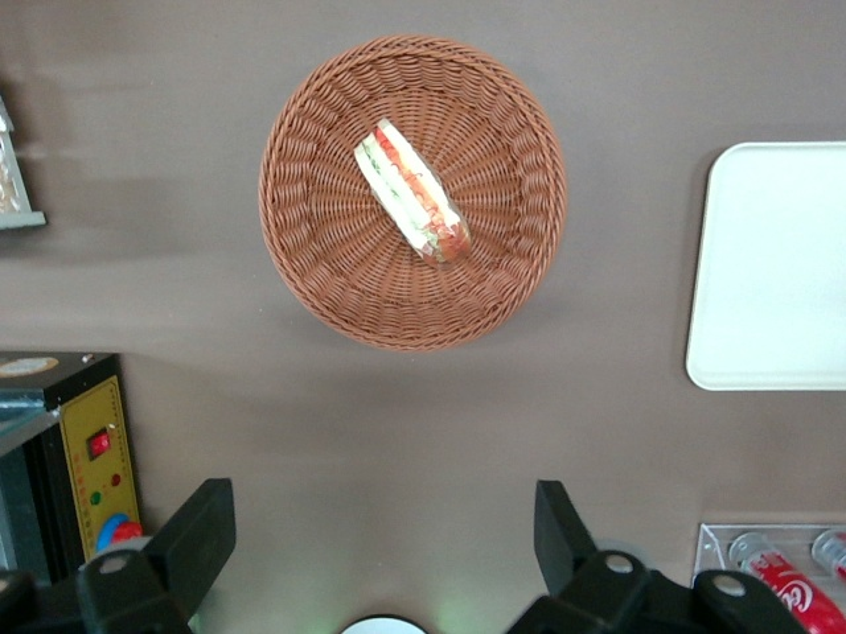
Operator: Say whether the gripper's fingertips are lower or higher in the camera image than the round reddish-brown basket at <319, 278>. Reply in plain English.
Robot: In the camera image, the gripper's fingertips appear lower than the round reddish-brown basket at <319, 278>.
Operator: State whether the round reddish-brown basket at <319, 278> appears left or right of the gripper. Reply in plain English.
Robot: Horizontally, the round reddish-brown basket at <319, 278> is offset from the gripper to the left.
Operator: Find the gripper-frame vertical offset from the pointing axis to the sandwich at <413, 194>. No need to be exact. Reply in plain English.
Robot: In the end effector's frame, the vertical correction needed to align with the sandwich at <413, 194> is 12 cm up.
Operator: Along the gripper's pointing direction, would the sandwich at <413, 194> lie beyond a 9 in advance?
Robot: yes
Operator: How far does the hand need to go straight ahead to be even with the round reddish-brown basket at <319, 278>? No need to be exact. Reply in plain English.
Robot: The gripper's remaining advance to be level with the round reddish-brown basket at <319, 278> is 39 cm.
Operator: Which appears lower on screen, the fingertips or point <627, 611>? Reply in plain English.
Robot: Point <627, 611> is lower in the camera image.
